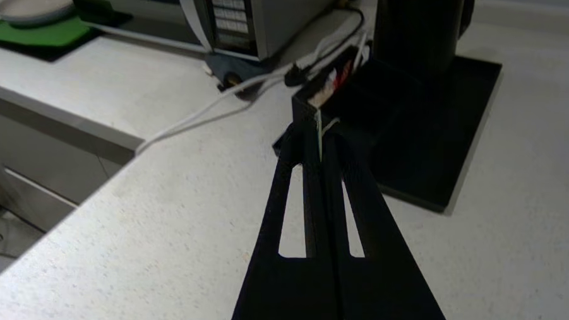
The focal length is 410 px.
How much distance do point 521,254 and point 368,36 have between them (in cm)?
52.4

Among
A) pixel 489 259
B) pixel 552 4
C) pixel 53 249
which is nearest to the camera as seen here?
pixel 489 259

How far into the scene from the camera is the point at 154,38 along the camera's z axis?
0.820 metres

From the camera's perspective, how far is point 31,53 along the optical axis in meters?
0.902

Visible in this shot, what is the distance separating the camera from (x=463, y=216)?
1.584 ft

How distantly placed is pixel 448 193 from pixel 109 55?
28.28 inches

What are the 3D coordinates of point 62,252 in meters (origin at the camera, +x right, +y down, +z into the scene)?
(-0.263, 0.110, 0.489)

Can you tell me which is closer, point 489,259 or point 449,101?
point 489,259

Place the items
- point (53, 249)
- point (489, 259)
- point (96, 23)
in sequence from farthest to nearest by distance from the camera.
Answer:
point (96, 23)
point (53, 249)
point (489, 259)

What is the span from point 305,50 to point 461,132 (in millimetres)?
347

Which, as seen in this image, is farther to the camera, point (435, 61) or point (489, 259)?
point (435, 61)

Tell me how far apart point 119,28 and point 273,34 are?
362 millimetres

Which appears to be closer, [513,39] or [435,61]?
[435,61]

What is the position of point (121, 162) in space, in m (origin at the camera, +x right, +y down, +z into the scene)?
(-0.306, 0.005, 0.775)

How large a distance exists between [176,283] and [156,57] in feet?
1.760

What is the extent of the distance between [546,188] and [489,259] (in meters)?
0.141

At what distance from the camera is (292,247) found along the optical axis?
18.21 inches

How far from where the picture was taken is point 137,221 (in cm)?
51.4

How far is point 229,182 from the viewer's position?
55.1 centimetres

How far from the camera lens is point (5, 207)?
166.9 centimetres

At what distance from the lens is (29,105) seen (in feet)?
2.625

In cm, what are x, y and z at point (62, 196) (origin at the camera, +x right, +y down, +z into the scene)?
(-62.6, 10.4, 115.8)

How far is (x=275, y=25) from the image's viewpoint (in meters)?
0.714
